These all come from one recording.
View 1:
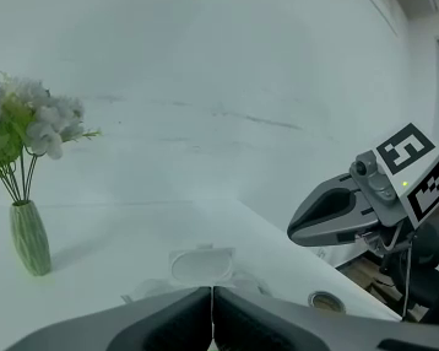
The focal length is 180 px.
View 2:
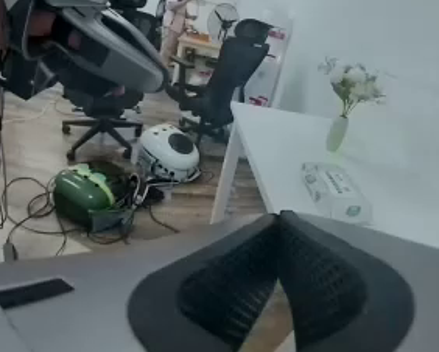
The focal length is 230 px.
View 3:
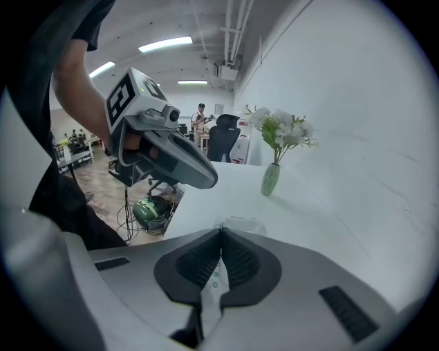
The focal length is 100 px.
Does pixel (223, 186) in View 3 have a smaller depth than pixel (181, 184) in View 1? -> yep
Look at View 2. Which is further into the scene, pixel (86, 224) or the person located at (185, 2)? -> the person located at (185, 2)
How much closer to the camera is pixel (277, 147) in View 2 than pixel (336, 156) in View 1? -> 25.7 cm
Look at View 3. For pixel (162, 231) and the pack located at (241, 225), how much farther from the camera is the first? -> 86.1 cm
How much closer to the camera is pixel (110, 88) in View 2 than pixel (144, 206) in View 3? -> 82.2 cm
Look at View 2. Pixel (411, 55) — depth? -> 68.5 cm
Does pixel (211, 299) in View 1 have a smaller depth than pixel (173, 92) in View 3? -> yep
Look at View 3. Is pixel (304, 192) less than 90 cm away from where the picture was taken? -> yep
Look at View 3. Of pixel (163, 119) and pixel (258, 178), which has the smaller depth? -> pixel (163, 119)
